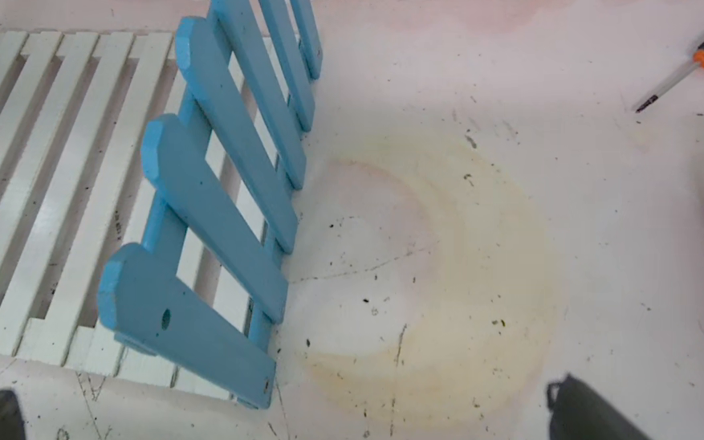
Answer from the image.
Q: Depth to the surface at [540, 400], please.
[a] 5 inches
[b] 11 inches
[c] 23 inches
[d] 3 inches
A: b
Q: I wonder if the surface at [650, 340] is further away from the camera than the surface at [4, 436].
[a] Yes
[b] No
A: a
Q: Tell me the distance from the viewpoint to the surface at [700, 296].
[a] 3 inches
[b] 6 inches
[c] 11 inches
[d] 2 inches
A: c
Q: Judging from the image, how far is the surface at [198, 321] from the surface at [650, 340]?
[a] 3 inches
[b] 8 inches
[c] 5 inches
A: b
